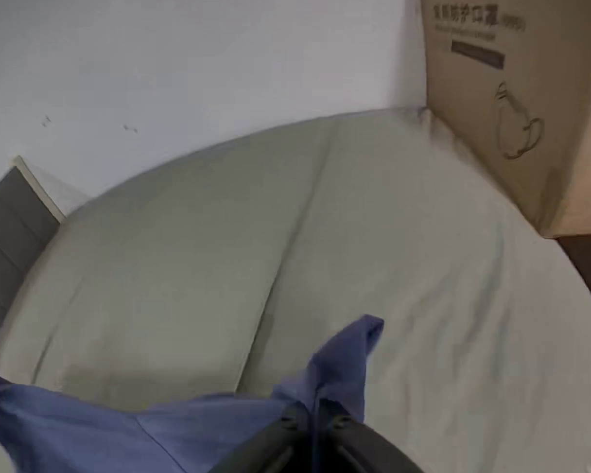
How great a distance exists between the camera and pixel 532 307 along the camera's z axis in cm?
22.8

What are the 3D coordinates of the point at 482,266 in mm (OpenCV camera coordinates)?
(229, 27, 286)

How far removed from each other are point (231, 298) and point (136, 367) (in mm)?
161

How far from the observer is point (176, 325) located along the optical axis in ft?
1.085

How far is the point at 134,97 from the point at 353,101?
0.674 meters

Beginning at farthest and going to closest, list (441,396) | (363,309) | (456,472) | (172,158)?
(172,158) → (363,309) → (441,396) → (456,472)

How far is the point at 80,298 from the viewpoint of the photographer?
17.59 inches

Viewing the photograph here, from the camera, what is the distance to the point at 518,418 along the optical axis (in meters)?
0.153

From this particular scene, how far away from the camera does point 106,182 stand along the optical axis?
36.55 inches

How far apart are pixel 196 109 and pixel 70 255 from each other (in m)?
0.561

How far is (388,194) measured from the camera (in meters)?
0.423

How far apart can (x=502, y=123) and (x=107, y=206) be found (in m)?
1.025

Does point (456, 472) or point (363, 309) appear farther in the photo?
point (363, 309)

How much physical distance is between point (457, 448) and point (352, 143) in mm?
580

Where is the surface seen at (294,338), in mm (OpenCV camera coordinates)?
(-2, 107, 277)

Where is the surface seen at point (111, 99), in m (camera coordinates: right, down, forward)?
(-0.598, -0.479, 0.719)

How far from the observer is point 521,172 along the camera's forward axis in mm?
335

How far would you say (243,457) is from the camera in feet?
0.195

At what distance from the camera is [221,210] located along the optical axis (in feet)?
1.657

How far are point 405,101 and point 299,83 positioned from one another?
314 mm

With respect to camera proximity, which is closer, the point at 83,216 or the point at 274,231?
the point at 274,231

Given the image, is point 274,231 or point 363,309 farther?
point 274,231

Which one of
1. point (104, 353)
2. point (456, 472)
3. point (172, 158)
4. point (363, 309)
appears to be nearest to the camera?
point (456, 472)
